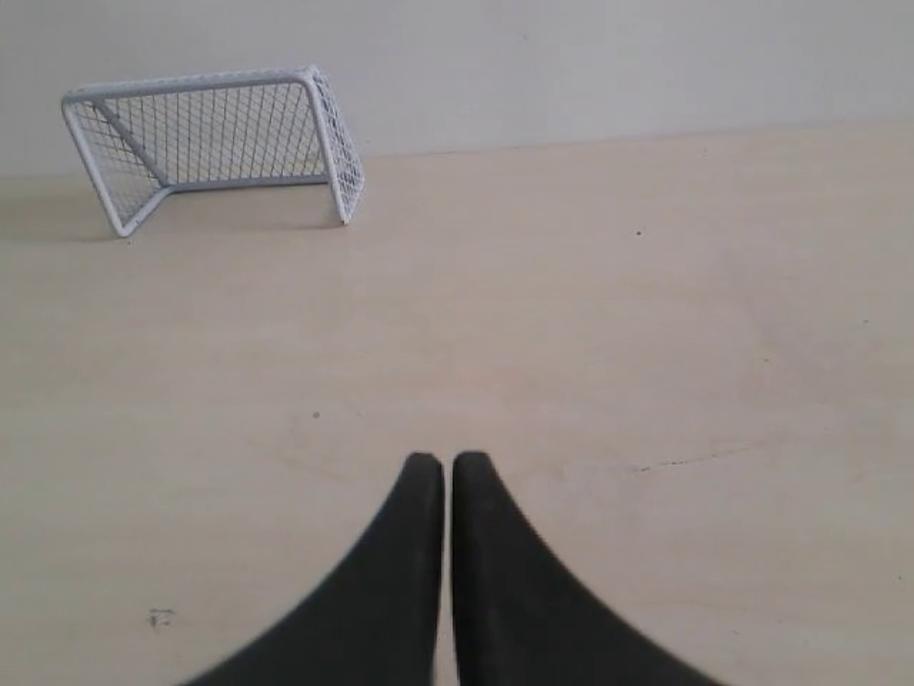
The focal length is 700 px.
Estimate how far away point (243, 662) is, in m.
0.061
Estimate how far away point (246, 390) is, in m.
0.420
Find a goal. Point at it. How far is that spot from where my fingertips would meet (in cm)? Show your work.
Where the fingertips would meet: pixel (451, 500), depth: about 12.0 cm
Goal: pixel (157, 139), depth: about 64.6 cm
Forward = object depth - fingertip depth = 64.6 - 12.0 = 52.6 cm
Right of the fingertips: about -27.0 cm
Down from the fingertips: about -19.1 cm
Distance = sqrt(forward^2 + right^2 + down^2) = sqrt(52.6^2 + (-27.0)^2 + (-19.1)^2) = 62.1 cm
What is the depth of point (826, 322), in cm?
41.1
